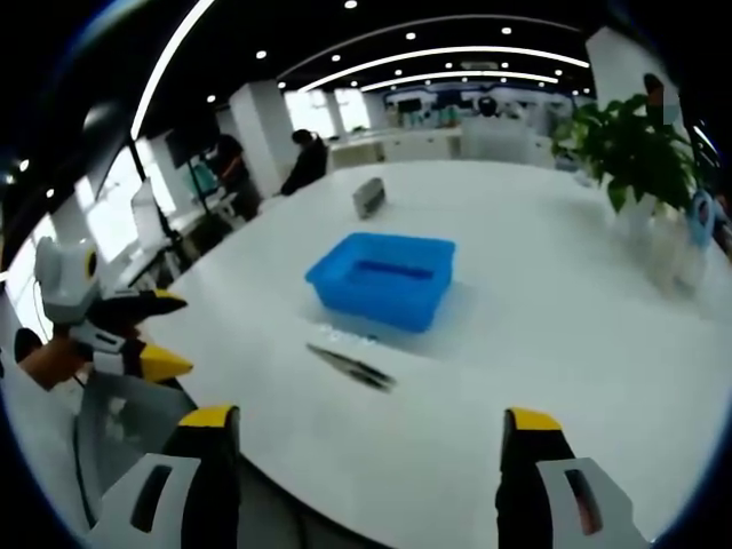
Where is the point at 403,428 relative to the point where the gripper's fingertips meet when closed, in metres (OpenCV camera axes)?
(0.027, 0.062, 0.065)

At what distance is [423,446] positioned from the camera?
173 millimetres

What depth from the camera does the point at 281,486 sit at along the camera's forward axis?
0.16 metres

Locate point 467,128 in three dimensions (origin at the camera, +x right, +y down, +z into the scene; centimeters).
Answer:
(60.4, -99.4, 115.8)

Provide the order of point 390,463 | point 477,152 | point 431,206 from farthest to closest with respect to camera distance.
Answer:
1. point 477,152
2. point 431,206
3. point 390,463

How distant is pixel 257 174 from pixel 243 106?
1160mm

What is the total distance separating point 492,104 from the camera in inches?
121.85

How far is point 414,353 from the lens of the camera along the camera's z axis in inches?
9.88

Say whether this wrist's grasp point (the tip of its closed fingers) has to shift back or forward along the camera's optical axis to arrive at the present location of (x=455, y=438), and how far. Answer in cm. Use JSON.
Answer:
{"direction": "forward", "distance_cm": 4.6}

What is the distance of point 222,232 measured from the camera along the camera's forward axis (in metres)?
1.81

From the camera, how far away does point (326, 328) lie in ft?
1.01

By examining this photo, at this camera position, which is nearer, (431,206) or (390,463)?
(390,463)

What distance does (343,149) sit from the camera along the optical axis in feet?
9.69

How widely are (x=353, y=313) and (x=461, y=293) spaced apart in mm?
145

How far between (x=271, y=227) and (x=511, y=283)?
26.17 inches

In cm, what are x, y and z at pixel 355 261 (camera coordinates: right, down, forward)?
(-2.2, -4.6, 38.7)

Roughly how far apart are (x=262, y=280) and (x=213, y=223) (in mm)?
1610

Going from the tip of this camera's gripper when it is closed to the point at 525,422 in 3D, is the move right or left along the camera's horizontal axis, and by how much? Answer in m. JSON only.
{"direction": "right", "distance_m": 0.061}

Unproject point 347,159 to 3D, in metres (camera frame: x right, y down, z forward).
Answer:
(-0.316, -1.882, 3.122)

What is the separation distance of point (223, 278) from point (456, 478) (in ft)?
1.91

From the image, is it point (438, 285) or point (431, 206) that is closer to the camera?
point (438, 285)

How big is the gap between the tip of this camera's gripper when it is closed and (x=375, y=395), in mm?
106

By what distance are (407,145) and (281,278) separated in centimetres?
239.8

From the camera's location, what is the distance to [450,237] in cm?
41.6

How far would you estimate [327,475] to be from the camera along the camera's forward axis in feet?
0.54

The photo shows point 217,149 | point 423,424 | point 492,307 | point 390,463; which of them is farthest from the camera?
point 217,149

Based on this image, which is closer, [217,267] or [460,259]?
[460,259]
